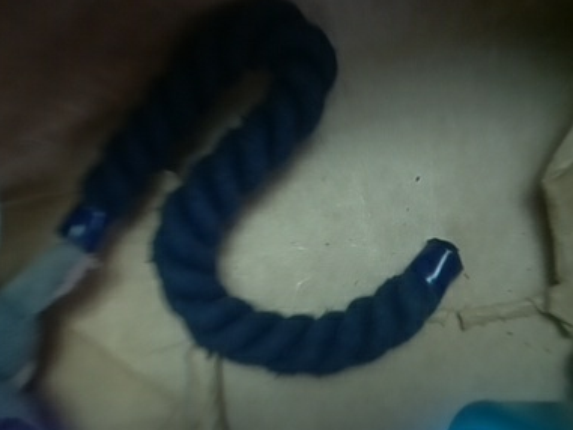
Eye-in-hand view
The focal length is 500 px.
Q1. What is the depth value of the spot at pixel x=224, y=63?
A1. 131 millimeters

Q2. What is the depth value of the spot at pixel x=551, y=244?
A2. 149 millimeters

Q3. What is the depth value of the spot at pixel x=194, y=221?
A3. 131 millimeters

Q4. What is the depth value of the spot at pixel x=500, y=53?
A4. 154 millimeters

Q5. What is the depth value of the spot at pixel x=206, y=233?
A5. 131 millimeters

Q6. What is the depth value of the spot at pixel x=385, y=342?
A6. 134 millimeters

